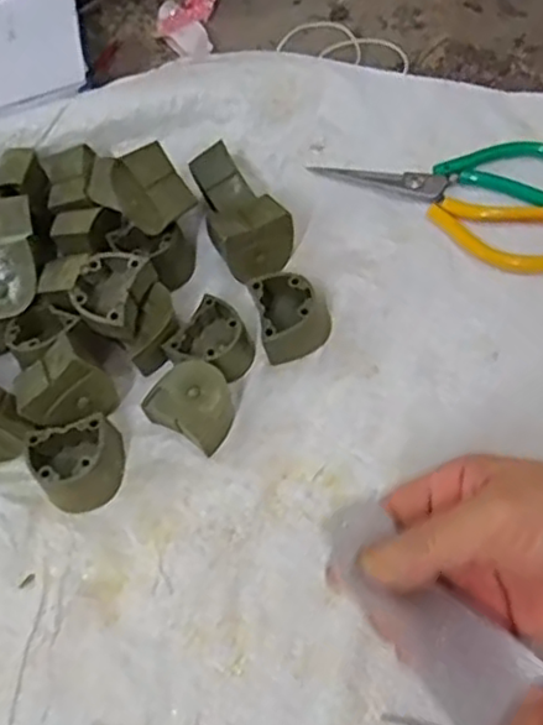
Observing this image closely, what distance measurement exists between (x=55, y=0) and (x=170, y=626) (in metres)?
0.497

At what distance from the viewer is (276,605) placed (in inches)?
15.39

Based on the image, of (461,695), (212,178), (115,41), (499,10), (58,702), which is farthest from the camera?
(115,41)

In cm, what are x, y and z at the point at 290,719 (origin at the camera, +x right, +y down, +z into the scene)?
(1.0, 17.3, 36.3)

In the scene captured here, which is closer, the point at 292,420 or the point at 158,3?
the point at 292,420

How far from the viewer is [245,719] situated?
0.367 metres

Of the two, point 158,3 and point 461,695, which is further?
point 158,3

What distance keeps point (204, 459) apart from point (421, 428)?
0.126m

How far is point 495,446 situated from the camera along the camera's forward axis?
41.4cm

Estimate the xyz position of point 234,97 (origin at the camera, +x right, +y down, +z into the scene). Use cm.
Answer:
(-2.5, -18.7, 53.2)

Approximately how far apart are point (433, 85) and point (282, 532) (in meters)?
0.327

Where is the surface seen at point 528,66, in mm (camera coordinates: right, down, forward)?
(191, -220, 543)

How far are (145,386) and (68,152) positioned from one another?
0.180 metres

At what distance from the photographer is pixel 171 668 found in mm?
385

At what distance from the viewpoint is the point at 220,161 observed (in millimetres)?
502

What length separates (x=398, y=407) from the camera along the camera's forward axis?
1.420 ft

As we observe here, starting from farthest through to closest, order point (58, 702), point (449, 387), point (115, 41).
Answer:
1. point (115, 41)
2. point (449, 387)
3. point (58, 702)

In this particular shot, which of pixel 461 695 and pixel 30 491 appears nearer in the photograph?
pixel 461 695

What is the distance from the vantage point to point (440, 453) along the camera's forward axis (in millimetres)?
413

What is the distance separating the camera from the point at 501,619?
0.299 meters

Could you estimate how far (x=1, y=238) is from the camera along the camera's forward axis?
48.9 cm

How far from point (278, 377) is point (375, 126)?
0.200 metres

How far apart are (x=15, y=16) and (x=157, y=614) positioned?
487 millimetres
